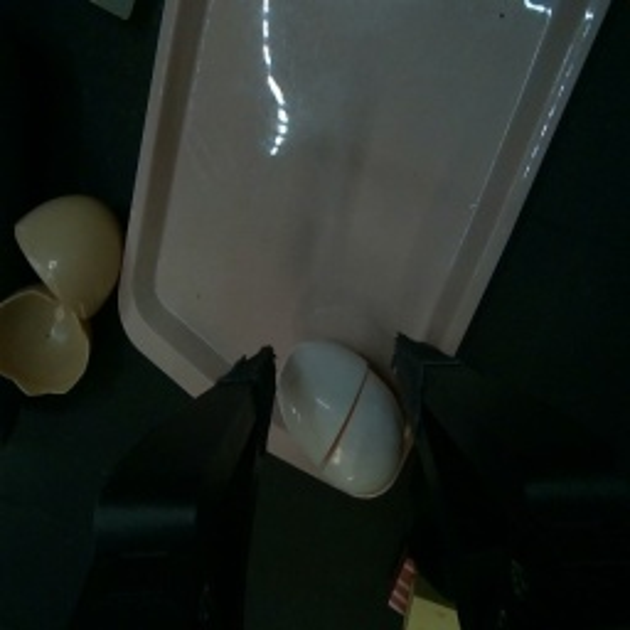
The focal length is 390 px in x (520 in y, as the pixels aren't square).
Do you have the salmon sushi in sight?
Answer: no
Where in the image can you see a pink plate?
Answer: <343, 200>
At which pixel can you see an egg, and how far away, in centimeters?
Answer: <343, 417>, 14.5 centimeters
